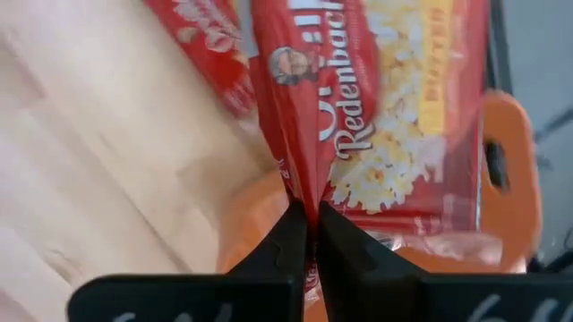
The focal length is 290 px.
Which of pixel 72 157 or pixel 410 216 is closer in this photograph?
pixel 410 216

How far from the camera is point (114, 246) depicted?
276mm

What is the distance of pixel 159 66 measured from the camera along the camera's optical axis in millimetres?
249

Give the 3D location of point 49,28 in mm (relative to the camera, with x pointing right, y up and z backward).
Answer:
(-179, 103, -219)

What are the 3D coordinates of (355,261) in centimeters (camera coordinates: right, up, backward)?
(1.6, -2.2, -6.4)

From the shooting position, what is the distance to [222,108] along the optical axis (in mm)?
274

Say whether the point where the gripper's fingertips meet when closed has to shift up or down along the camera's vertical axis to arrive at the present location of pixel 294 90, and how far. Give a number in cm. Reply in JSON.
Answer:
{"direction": "up", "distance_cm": 4.2}

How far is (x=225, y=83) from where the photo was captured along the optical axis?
258 mm

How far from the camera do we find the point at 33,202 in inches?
9.68

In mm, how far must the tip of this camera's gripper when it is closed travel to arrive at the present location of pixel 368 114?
45

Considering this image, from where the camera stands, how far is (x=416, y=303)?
1.58 inches

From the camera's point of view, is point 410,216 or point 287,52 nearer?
point 287,52

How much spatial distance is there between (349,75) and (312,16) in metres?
0.025

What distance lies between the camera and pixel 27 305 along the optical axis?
0.872 feet

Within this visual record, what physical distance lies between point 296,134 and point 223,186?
8.37 inches

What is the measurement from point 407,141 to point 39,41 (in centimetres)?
27.1

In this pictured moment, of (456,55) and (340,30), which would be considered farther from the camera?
(456,55)

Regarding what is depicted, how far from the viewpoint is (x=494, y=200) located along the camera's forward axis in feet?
0.948

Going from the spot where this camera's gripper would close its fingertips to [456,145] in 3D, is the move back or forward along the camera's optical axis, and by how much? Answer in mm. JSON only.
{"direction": "forward", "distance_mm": 23}

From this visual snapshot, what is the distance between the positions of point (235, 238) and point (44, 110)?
186 millimetres

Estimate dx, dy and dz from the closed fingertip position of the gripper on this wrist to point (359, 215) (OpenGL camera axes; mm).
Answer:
(21, -3, -12)

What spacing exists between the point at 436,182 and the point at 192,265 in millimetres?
261

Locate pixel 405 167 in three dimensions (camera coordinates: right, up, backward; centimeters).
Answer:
(5.3, -0.2, -12.6)

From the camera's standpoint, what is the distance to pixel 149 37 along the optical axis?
24.1cm

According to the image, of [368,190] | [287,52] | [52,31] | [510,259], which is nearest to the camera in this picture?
[287,52]

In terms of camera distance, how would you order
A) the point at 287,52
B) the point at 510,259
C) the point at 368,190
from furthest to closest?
the point at 510,259 > the point at 368,190 > the point at 287,52

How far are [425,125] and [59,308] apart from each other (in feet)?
1.149
